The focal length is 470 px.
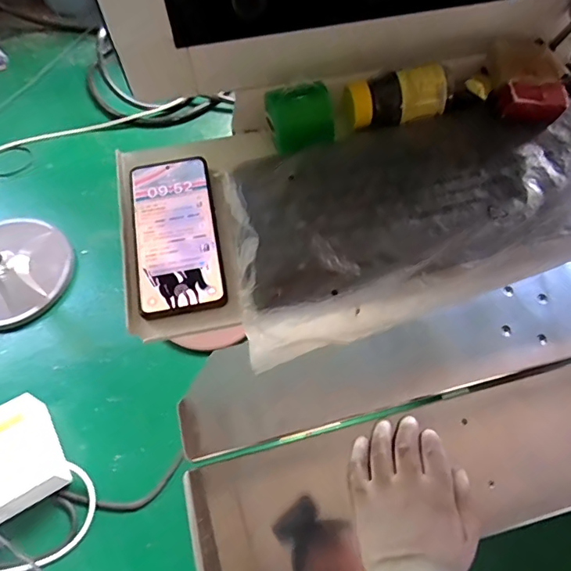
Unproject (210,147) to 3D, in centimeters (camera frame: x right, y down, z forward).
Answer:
(-7.8, -14.4, 49.3)

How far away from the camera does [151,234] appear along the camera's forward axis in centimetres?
44.1

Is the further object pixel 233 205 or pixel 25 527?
pixel 25 527

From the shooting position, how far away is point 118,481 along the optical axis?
141.3 cm

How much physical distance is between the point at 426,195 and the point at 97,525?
4.517ft

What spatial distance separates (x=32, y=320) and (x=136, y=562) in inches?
35.44

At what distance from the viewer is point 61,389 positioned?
5.109ft

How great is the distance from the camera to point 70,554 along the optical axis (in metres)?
1.318

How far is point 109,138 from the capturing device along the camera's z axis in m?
2.081

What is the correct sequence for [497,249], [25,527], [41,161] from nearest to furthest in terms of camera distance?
[497,249]
[25,527]
[41,161]

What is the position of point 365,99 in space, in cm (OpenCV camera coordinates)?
(7.9, -18.2, 46.2)

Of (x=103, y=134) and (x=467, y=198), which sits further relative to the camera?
(x=103, y=134)

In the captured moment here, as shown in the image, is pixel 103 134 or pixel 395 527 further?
pixel 103 134

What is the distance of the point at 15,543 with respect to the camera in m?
1.282

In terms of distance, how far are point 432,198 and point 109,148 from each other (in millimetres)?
1939

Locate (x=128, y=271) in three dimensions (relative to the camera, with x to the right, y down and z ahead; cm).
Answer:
(-14.3, -1.3, 42.9)

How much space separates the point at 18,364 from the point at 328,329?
159.3 centimetres

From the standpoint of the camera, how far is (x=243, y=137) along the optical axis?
1.689ft

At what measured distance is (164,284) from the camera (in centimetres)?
41.9

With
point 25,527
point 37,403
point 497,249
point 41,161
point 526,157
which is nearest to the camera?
point 497,249

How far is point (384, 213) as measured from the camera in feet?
1.392

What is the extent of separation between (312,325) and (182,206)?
0.178 meters

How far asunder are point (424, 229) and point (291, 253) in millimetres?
121
